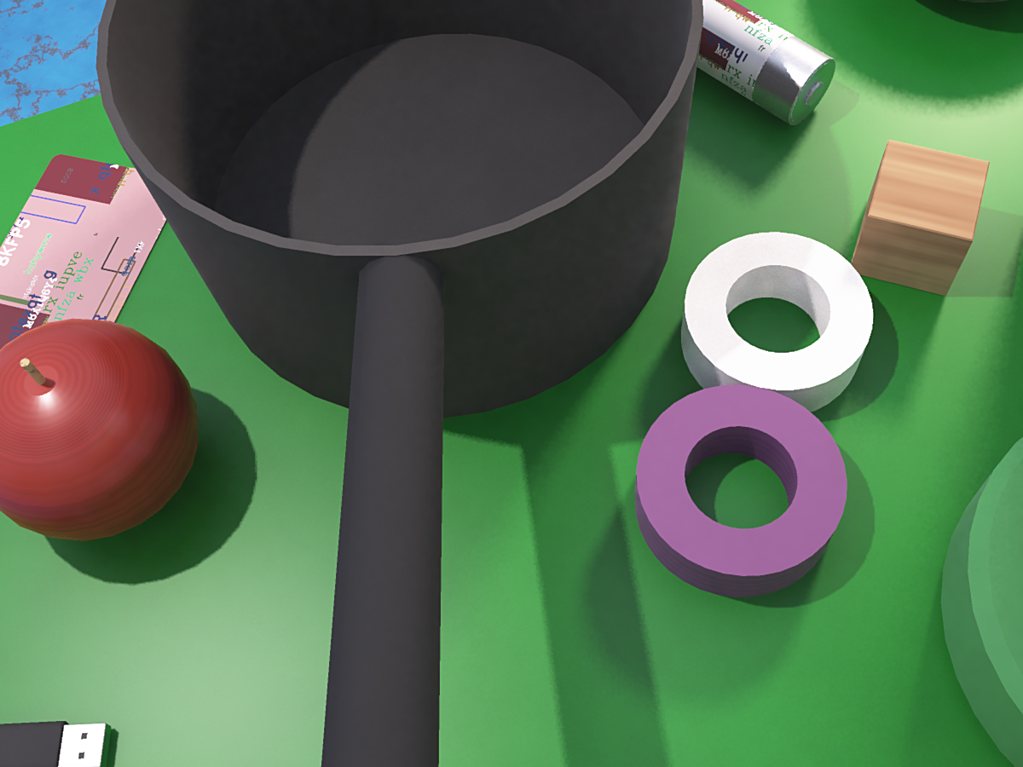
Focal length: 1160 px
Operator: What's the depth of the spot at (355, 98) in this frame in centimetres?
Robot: 42.9
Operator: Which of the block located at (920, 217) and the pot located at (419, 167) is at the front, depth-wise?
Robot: block
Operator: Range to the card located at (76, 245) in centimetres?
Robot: 40.9
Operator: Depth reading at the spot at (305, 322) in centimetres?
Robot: 32.3
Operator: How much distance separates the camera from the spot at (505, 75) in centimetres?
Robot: 42.9
